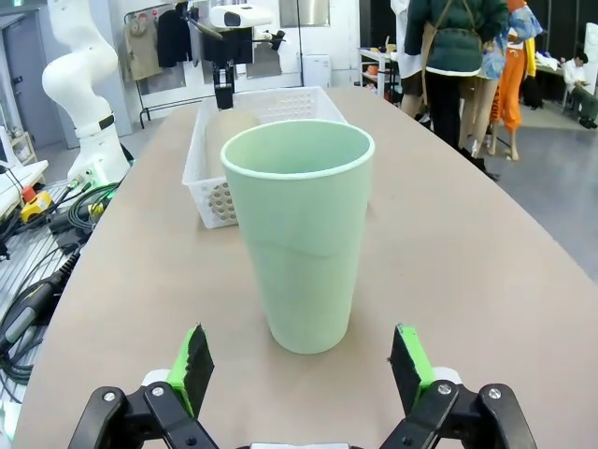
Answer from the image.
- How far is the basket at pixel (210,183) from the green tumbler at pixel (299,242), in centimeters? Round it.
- 20 cm
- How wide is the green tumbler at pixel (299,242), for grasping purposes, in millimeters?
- 74 mm
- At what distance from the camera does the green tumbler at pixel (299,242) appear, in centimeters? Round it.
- 18 cm
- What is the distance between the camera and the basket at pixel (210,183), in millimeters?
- 350 mm
